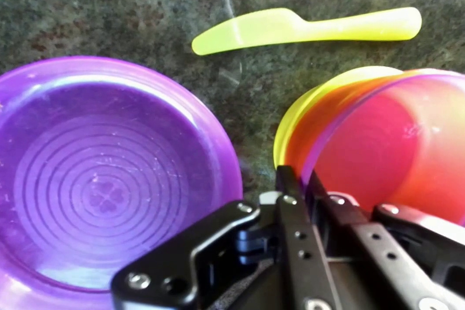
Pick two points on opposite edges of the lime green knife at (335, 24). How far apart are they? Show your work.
True size ~ 16.6 cm
Edges: (199, 34), (421, 18)
Size in pixels = sqrt((421 - 199)**2 + (34 - 18)**2) = 223 px
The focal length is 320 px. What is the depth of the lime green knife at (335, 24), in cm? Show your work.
Depth = focal length * true size / size in pixels = 320 * 16.6 / 223 = 23.8 cm
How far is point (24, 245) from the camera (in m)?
0.219
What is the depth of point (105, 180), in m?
0.219
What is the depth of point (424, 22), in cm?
25.0
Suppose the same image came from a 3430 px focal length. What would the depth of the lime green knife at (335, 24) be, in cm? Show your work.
Depth = focal length * true size / size in pixels = 3430 * 16.6 / 223 = 255.3 cm
